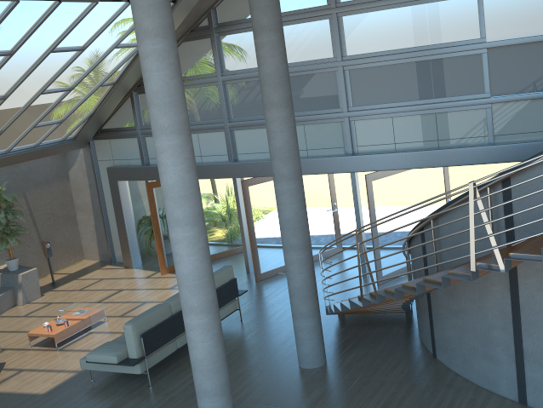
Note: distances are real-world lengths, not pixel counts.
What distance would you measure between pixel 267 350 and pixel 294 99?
4.94 m

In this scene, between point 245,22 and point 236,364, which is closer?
point 236,364

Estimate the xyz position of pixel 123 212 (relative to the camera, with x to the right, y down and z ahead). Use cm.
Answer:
(-321, 19, 1658)

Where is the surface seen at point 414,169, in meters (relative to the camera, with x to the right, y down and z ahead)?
(2.60, -0.63, 13.61)

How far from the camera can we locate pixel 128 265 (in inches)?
664

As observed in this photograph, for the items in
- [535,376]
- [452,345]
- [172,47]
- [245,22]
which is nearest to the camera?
[172,47]

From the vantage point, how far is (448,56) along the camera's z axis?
1225 cm

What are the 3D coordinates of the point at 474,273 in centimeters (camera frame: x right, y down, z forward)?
(183, 63, 674)

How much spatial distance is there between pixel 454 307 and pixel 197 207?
11.3 ft

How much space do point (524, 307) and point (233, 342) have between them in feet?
16.0

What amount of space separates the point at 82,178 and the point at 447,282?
1230 centimetres

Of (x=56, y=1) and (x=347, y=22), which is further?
(x=347, y=22)

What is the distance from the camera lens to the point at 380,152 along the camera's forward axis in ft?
42.8

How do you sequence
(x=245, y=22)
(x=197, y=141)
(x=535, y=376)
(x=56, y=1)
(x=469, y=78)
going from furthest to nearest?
(x=197, y=141) > (x=245, y=22) > (x=469, y=78) > (x=56, y=1) > (x=535, y=376)

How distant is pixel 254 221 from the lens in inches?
563

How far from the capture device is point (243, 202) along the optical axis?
14116mm

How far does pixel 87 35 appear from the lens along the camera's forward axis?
1205 centimetres

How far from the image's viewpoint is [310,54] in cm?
1335

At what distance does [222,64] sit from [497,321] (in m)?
8.01

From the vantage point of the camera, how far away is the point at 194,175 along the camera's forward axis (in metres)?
7.56

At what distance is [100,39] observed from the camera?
491 inches

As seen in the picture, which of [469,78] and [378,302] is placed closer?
[378,302]

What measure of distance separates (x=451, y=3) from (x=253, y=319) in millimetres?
6015
